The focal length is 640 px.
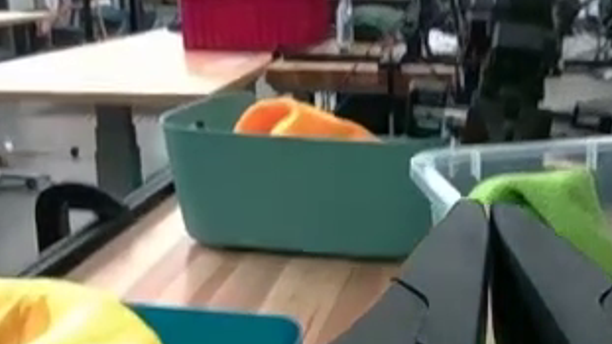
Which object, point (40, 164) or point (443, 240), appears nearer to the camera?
point (443, 240)

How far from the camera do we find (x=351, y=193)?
0.576 m

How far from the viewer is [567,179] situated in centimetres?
30.6

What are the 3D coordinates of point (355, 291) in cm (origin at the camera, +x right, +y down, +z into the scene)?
(4.4, 10.1, 55.2)

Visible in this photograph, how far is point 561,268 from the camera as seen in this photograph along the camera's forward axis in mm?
75

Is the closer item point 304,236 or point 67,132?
point 304,236

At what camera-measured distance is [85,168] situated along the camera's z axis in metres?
3.988

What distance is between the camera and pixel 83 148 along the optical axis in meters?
4.302

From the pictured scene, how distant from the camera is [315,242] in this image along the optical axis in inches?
24.08

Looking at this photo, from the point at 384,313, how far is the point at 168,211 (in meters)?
0.700

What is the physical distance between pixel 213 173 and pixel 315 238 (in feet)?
0.364

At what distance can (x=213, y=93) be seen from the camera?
1568 millimetres

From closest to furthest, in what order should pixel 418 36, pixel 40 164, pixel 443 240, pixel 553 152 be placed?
1. pixel 443 240
2. pixel 553 152
3. pixel 418 36
4. pixel 40 164

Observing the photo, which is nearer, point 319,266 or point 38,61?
point 319,266

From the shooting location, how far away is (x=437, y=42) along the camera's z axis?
2.088 metres

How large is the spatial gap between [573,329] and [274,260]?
0.565 metres

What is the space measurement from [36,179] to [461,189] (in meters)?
3.818

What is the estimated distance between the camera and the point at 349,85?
6.219 feet

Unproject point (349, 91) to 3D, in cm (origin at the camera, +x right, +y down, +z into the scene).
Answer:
(13.3, -23.9, 189.5)

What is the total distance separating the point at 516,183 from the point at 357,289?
271 mm

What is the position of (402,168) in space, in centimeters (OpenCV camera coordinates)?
(8.5, -0.3, 55.4)

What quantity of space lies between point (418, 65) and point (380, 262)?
1.369 m

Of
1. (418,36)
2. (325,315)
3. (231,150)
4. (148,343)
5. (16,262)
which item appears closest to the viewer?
(148,343)
